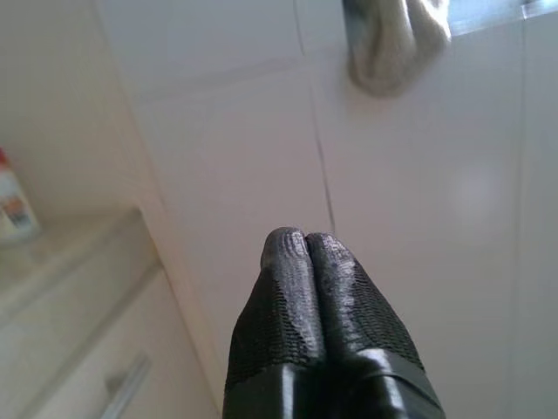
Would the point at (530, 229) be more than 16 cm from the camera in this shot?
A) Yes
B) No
A
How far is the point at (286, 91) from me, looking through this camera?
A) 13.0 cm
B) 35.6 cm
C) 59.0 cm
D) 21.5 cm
B
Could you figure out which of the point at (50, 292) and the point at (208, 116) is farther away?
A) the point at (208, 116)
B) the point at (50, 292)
A
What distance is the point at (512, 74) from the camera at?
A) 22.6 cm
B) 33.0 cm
B
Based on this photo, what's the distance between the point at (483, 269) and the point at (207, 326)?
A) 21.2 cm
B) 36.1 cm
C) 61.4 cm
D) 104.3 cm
B
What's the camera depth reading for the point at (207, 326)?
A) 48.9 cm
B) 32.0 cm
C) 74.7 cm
A
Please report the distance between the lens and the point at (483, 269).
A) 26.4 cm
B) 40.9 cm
B
